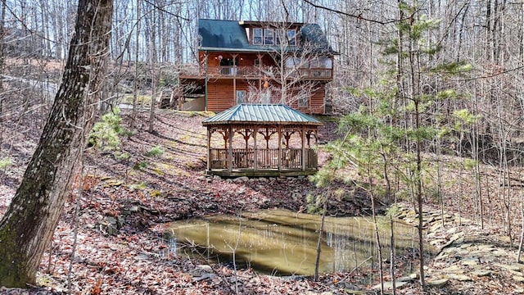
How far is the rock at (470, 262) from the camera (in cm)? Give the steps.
Opposite edges: (461, 262), (478, 262)
Physical span ≈ 34.2 cm
Span in the image = 478 - 461 = 17 px
Focal length ≈ 370 px
Distance = focal length × physical span / span in the image = 370 × 34.2 / 17 = 744.4 cm
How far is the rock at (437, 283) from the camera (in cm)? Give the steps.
Opposite edges: (425, 285), (449, 281)
Physical span ≈ 39.5 cm
Span in the image = √((449 - 425)² + (285 - 281)²) = 24 px
Distance = focal length × physical span / span in the image = 370 × 39.5 / 24 = 609.0 cm
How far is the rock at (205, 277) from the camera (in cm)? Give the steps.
Opposite edges: (193, 278), (215, 275)
Physical span ≈ 37.6 cm
Span in the image = √((215 - 193)² + (278 - 275)²) = 22 px
Distance = focal length × physical span / span in the image = 370 × 37.6 / 22 = 632.4 cm
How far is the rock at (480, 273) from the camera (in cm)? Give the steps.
Opposite edges: (471, 273), (491, 272)
Physical span ≈ 35.6 cm
Span in the image = √((491 - 471)² + (273 - 272)²) = 20 px
Distance = focal length × physical span / span in the image = 370 × 35.6 / 20 = 658.6 cm
